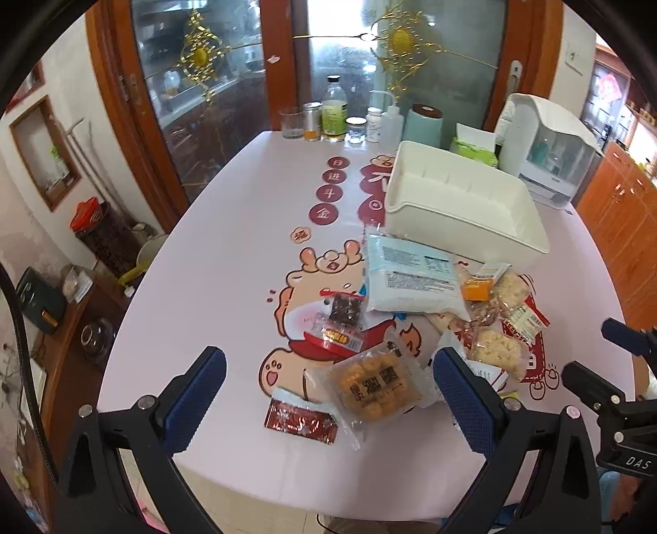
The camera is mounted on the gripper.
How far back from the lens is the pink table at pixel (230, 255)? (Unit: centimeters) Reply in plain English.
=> From the viewpoint of this photo, the pink table at pixel (230, 255) is 41.0 cm away.
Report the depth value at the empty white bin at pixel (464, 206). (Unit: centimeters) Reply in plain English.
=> The distance from the camera to the empty white bin at pixel (464, 206) is 48.2 cm.
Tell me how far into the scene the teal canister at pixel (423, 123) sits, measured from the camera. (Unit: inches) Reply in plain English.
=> The distance between the lens and the teal canister at pixel (423, 123) is 21.0 in.
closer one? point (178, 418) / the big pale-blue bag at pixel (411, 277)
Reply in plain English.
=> Weighing point (178, 418) against the big pale-blue bag at pixel (411, 277) for camera distance, the nearer is point (178, 418).
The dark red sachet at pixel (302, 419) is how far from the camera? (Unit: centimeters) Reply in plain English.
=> The dark red sachet at pixel (302, 419) sits 25.4 cm from the camera.
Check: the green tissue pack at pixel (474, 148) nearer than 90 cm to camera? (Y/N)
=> Y
